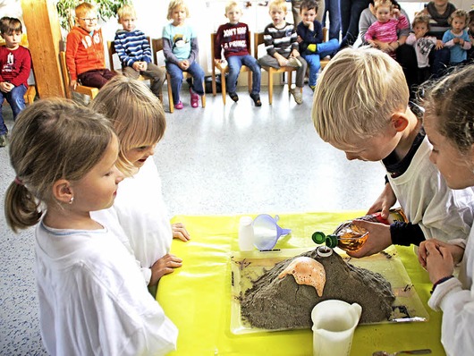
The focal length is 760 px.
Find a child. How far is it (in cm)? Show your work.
Position in the image: (76, 240)
Edges: (40, 100), (114, 354)
Size in pixels = √((114 − 40)² + (354 − 100)²) = 265 px
Real size ≈ 50.4 cm
Depth = focal length × real size / size in pixels = 760 × 50.4 / 265 = 144.5 cm
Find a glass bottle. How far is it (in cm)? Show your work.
Position in the image: (354, 232)
Edges: (316, 242), (404, 214)
Size in pixels = √((404 − 316)² + (242 − 214)²) = 92 px
Real size ≈ 22.5 cm
Depth = focal length × real size / size in pixels = 760 × 22.5 / 92 = 185.9 cm
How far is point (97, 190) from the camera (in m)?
1.446
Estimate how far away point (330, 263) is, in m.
1.674
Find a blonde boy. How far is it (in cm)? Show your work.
Position in the image: (393, 142)
Edges: (337, 55), (439, 239)
Size in pixels = √((439 − 337)² + (239 − 55)²) = 210 px
Real size ≈ 45.9 cm
Depth = focal length × real size / size in pixels = 760 × 45.9 / 210 = 166.1 cm
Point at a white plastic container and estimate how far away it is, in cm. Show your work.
Position in the image: (246, 233)
Edges: (245, 216), (246, 250)
Size in pixels = √((246 − 245)² + (250 − 216)²) = 34 px
Real size ≈ 8.4 cm
Depth = focal length × real size / size in pixels = 760 × 8.4 / 34 = 187.8 cm
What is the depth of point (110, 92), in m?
1.683
